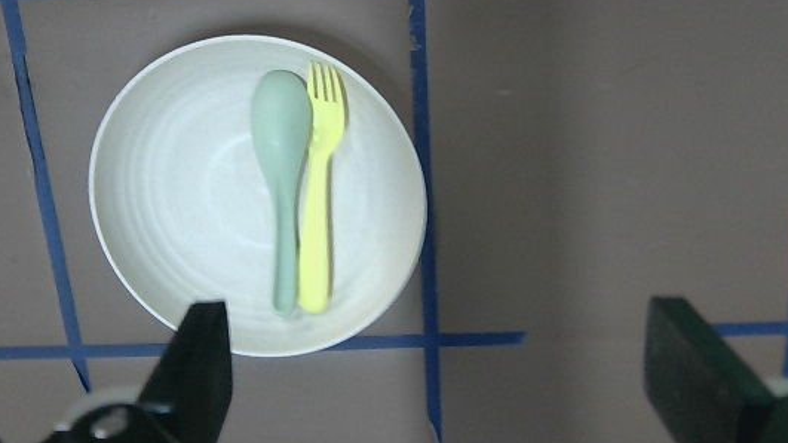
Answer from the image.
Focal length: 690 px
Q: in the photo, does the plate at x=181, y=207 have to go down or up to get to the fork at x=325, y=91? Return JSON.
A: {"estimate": "up"}
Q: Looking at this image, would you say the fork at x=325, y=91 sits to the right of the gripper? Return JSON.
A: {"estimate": false}
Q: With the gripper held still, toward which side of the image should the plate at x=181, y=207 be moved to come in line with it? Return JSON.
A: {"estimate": "right"}
